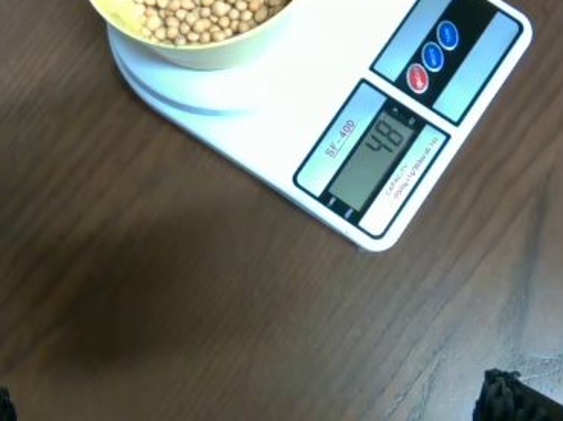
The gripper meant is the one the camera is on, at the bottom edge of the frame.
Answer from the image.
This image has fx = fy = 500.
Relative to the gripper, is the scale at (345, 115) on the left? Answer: no
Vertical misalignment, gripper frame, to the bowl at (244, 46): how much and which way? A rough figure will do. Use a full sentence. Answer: The up/down move of the end effector in its own frame that lines it up with the bowl is 2 inches up.
